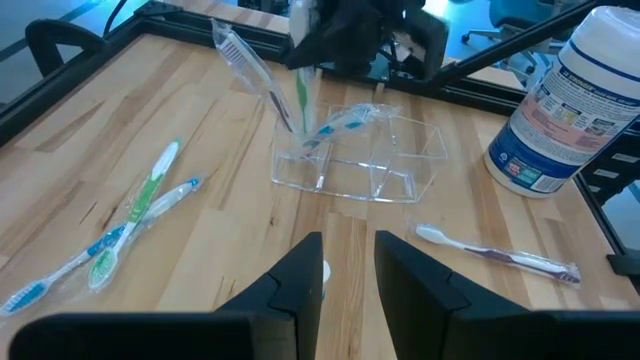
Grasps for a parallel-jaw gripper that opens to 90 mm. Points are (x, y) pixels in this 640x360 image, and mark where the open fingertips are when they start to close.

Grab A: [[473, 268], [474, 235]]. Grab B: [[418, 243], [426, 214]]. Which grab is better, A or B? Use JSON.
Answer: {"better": "A", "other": "off_balance"}

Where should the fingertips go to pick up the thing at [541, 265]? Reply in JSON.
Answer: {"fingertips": [[486, 242], [496, 267]]}

